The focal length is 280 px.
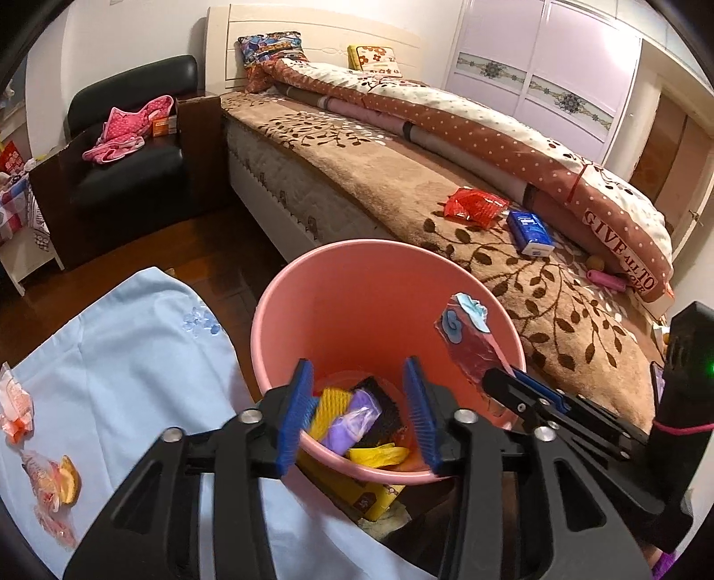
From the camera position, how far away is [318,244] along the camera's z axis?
0.62 meters

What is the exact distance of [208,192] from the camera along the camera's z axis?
102.3 centimetres

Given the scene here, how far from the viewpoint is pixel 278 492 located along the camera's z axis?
13.6 cm

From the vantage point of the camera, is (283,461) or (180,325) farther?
(180,325)

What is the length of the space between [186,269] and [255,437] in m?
1.02

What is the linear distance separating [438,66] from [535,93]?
3.241 feet

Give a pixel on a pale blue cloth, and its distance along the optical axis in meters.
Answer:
[125,357], 0.169 meters

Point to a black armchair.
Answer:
[134,147]

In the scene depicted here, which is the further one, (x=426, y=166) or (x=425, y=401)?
(x=426, y=166)

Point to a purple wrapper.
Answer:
[353,422]

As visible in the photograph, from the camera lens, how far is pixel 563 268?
0.33 metres

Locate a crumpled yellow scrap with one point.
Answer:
(377, 455)

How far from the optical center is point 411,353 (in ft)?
1.10

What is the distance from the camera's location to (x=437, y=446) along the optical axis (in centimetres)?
6.9

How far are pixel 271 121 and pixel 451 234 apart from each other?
2.169ft

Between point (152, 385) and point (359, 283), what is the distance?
0.733ft

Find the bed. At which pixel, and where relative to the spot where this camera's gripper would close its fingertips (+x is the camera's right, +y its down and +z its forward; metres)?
[402,188], offset (0.072, -0.207, 0.289)

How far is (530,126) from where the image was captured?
69.90 inches

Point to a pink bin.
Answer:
(357, 312)

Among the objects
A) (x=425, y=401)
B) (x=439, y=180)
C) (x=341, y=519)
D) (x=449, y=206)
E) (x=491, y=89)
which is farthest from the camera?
(x=491, y=89)

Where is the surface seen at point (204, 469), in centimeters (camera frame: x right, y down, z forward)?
(-4.5, 5.1, 5.8)

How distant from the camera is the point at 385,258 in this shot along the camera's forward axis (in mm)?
280

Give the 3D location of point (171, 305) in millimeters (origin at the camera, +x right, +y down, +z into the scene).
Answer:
(-171, 10, 209)
